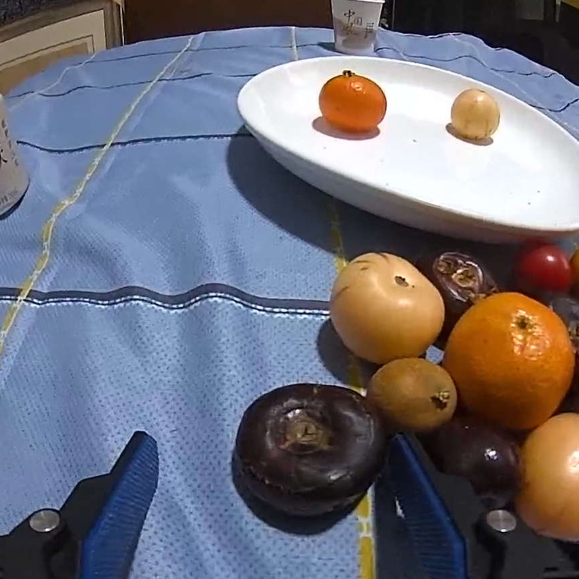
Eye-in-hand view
[INFO] grip width for the pale round fruit located at (388, 312): 3.9 cm
[INFO] grip width for the dark brown flat-round fruit located at (310, 449): 4.3 cm
[INFO] more remote of the white oval plate and the dark brown flat-round fruit located at (310, 449): the white oval plate
[INFO] sensor-to-pale round fruit located at (388, 312) distance: 13.0 cm
[INFO] the paper cup depth from viewpoint: 40.1 cm
